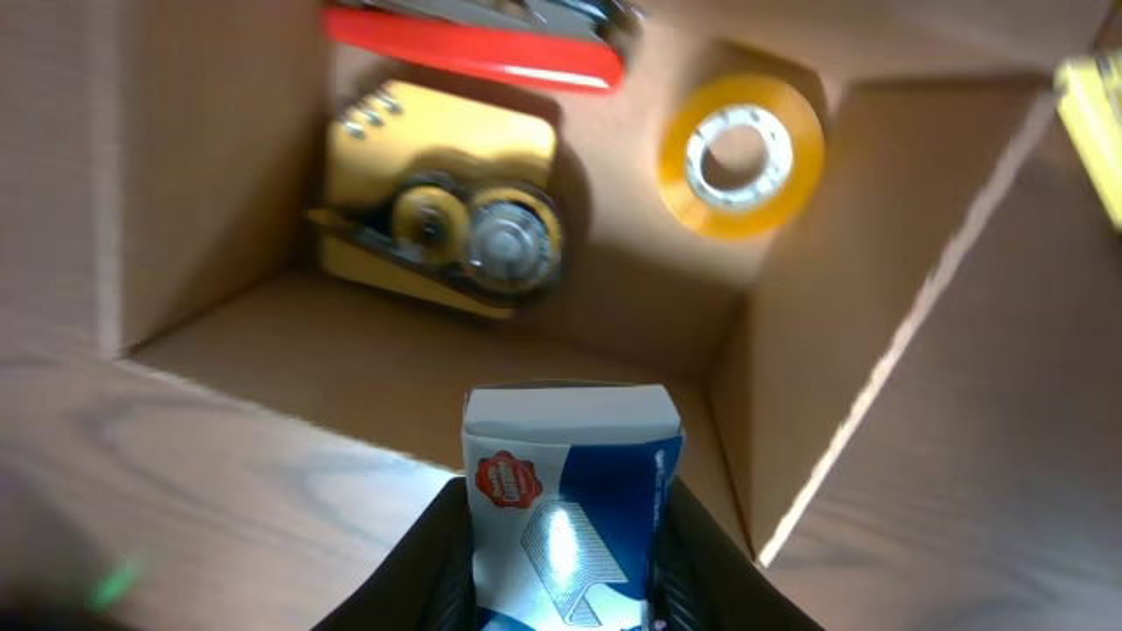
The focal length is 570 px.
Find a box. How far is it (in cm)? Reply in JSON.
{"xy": [765, 323], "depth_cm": 20.3}
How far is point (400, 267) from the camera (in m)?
0.219
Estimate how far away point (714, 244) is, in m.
0.223
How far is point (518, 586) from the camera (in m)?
0.079
